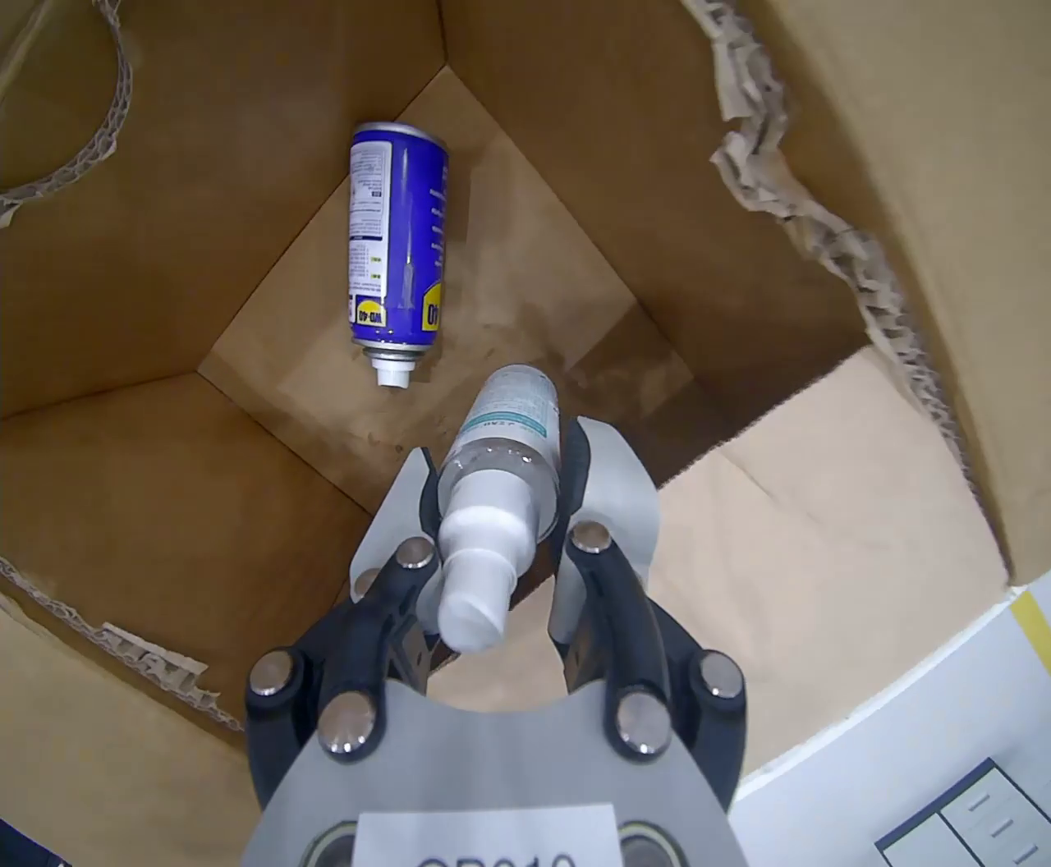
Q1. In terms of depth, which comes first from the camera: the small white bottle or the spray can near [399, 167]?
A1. small white bottle

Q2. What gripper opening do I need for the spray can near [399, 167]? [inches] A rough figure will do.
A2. 2

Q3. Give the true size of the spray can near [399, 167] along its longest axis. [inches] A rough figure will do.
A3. 5

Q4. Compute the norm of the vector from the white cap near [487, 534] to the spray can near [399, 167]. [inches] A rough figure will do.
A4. 7

